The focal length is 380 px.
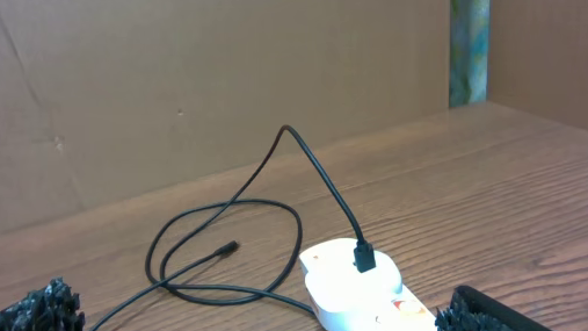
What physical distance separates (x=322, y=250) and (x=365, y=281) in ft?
0.299

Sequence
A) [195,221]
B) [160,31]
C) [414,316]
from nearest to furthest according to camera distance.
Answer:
1. [414,316]
2. [195,221]
3. [160,31]

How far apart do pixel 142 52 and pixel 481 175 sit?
1.604 ft

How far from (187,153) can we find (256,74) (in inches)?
6.66

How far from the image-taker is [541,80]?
1.937ft

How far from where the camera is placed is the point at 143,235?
1.604ft

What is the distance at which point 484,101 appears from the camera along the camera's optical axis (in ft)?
2.300

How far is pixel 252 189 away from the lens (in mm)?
548

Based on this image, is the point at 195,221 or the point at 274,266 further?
the point at 195,221

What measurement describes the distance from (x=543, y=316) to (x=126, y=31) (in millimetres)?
567

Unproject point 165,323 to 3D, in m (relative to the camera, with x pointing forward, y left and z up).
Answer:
(0.343, 0.121, -0.148)

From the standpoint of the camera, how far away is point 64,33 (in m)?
0.498

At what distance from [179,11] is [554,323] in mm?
544

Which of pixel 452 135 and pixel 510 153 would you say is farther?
pixel 452 135

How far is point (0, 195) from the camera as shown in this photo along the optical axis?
548 millimetres

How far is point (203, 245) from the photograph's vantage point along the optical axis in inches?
17.48

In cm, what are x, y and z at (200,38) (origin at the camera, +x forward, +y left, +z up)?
(54.7, 14.0, 18.7)

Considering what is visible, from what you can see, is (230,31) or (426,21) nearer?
(230,31)

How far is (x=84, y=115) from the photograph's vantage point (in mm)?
541

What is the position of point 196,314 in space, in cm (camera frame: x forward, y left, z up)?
(34.7, 9.2, -14.0)

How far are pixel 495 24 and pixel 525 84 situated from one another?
11.2 centimetres

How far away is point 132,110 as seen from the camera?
0.557 meters

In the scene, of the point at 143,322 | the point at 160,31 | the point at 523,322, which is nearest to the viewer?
the point at 523,322
